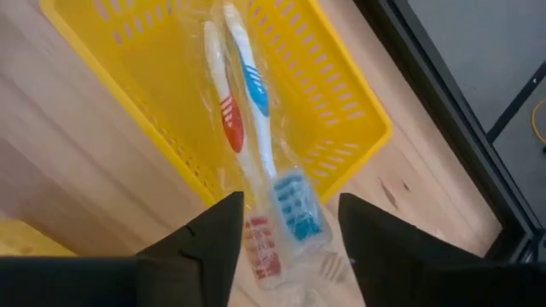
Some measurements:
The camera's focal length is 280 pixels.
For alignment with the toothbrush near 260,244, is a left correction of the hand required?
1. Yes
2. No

1. Yes

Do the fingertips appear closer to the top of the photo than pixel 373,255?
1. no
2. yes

2. yes

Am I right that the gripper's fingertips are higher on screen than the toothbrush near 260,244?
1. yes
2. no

1. yes

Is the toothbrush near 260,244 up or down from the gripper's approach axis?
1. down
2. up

1. down

